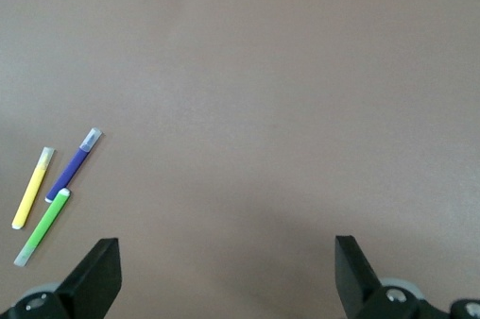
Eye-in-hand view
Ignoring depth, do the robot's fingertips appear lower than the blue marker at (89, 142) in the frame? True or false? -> true
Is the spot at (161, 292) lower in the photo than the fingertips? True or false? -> true
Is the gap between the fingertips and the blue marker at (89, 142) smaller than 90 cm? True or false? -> true
